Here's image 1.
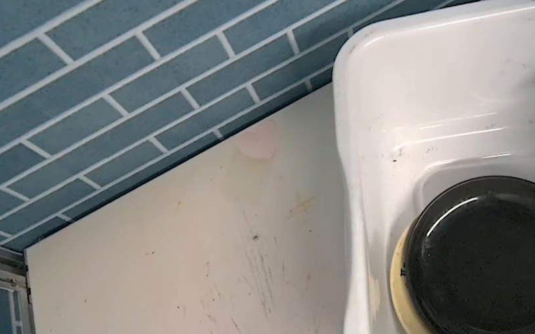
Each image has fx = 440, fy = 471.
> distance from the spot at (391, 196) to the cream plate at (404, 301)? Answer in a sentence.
The straight-line distance between the spot at (391, 196) and the cream plate at (404, 301) is 3.9 inches.
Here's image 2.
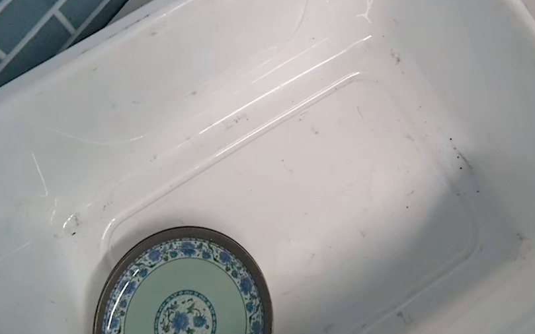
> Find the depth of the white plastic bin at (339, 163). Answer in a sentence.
The range from the camera to the white plastic bin at (339, 163) is 16.5 inches.
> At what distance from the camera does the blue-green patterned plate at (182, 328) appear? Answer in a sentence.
The blue-green patterned plate at (182, 328) lies at roughly 15.0 inches from the camera.
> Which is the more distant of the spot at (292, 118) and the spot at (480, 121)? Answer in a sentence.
Looking at the spot at (292, 118) and the spot at (480, 121), the one further back is the spot at (292, 118).
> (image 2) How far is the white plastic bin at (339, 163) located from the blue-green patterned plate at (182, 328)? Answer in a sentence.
The white plastic bin at (339, 163) and the blue-green patterned plate at (182, 328) sit about 7.7 inches from each other.
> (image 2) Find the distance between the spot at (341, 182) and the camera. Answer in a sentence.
The z-distance from the camera to the spot at (341, 182) is 16.3 inches.
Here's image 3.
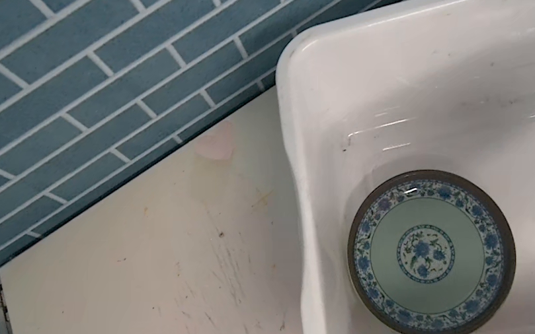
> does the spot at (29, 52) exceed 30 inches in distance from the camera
no
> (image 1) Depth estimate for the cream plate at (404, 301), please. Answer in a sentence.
From the lens, the cream plate at (404, 301) is about 15.0 inches away.
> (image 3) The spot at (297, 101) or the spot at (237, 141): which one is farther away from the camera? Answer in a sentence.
Measured from the camera, the farther of the spot at (297, 101) and the spot at (237, 141) is the spot at (237, 141).
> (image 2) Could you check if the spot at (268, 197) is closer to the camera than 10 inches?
no
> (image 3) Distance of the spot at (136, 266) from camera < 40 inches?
yes
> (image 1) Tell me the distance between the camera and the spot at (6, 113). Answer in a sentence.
From where the picture was taken, the spot at (6, 113) is about 16.8 inches away.
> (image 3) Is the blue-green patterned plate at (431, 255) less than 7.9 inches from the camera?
no
